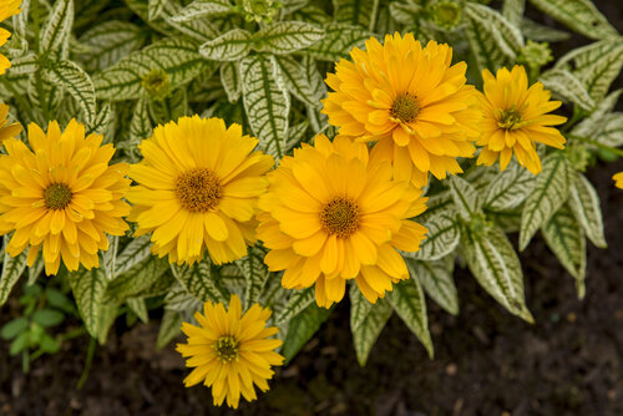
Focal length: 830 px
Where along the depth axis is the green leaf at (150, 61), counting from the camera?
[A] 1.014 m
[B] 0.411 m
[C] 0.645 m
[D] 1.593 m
[B] 0.411 m
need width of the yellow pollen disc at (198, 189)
0.019 m
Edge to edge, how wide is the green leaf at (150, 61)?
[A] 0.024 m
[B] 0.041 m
[A] 0.024 m
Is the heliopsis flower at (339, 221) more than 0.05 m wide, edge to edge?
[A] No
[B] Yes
[B] Yes
